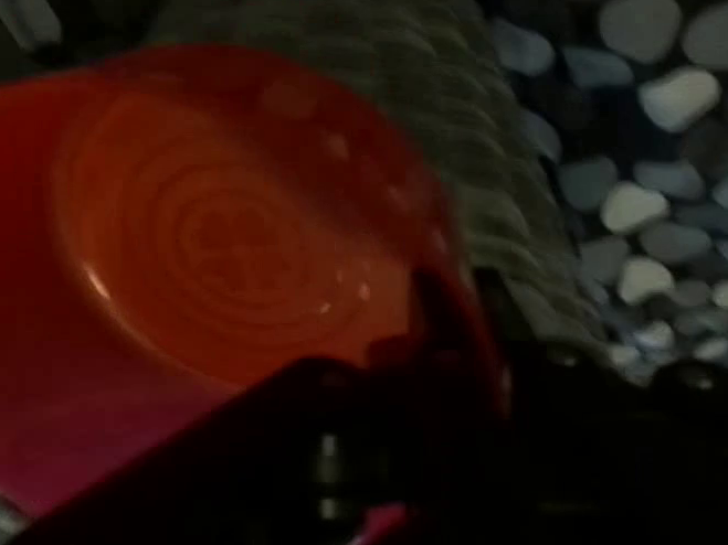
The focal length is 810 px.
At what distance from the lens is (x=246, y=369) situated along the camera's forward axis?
0.239 meters

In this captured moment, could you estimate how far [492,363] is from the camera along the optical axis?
0.127 meters

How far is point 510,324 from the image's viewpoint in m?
0.144

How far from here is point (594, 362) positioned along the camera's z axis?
131mm

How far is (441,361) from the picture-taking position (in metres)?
0.128

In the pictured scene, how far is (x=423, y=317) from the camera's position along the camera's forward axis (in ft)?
0.490

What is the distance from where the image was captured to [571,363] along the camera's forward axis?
129mm
